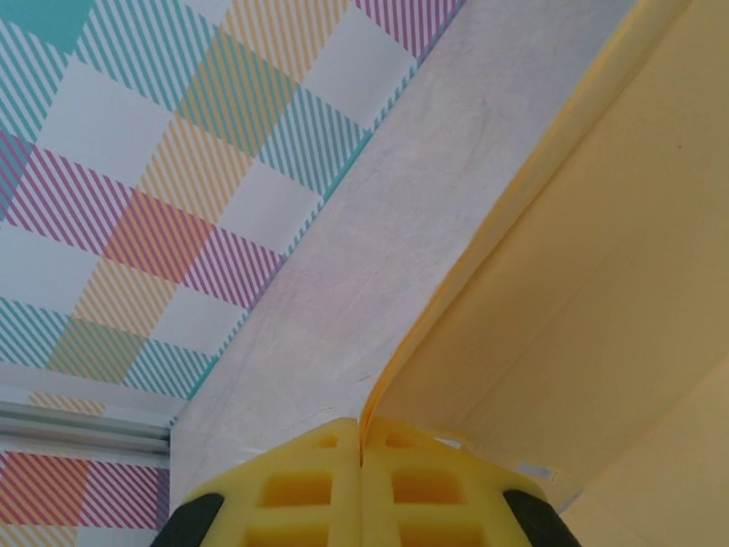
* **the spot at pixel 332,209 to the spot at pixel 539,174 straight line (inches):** 15.1
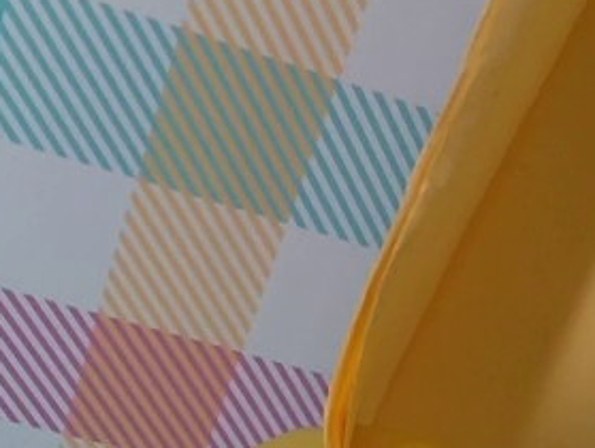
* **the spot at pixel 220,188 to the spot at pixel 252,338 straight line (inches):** 3.8
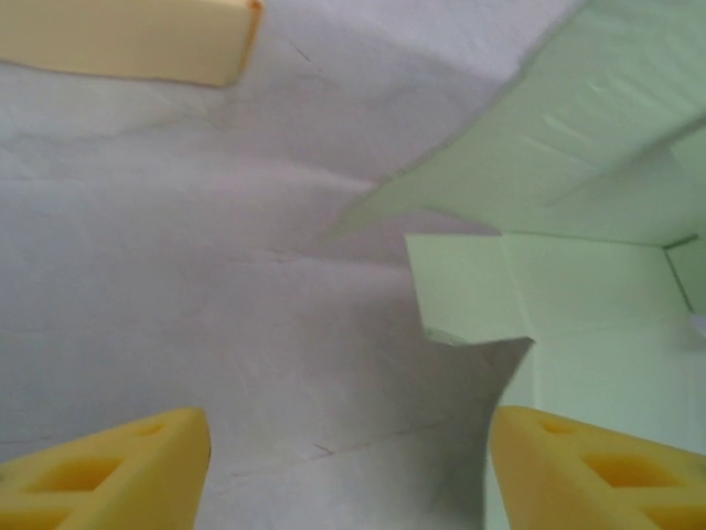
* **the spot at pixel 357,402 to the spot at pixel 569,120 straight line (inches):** 5.2
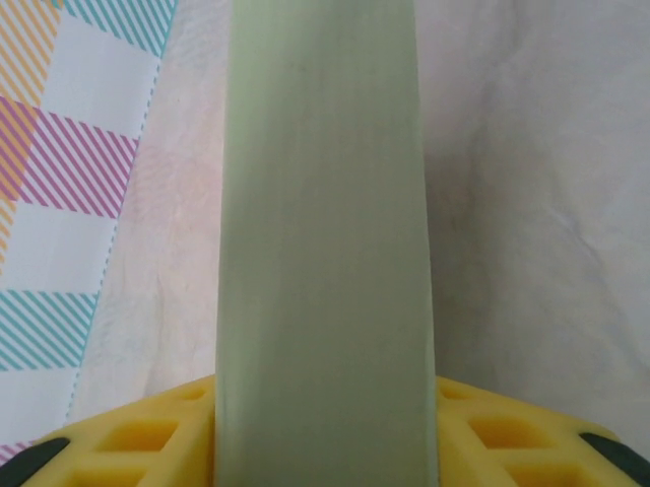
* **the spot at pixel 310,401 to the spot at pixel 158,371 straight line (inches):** 10.2
